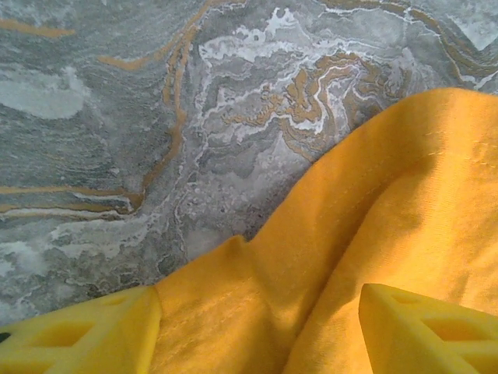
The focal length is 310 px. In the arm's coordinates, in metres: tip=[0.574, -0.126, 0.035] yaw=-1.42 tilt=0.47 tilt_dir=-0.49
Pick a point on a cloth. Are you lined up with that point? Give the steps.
Cloth: at (394, 209)
Going straight down, the gripper lands at: (251, 294)
Gap right in the picture ≈ 0.047 m
Gap up in the picture ≈ 0.026 m
Picture right, in the arm's axes = (cos(yaw), sin(yaw)) = (cos(-1.42), sin(-1.42)) = (0.150, -0.989)
Picture up, in the arm's axes = (-sin(yaw), cos(yaw)) = (0.989, 0.150)
Move = gap right · picture right + gap up · picture up = 0.047 · (0.150, -0.989) + 0.026 · (0.989, 0.150) = (0.033, -0.043) m
New position = tip + move = (0.574, -0.126) + (0.033, -0.043) = (0.607, -0.169) m
Distance to move = √(0.033² + (-0.043)²) = 0.054 m
Lined up (within 0.02 m)? 0.054 ≥ 0.02, so no
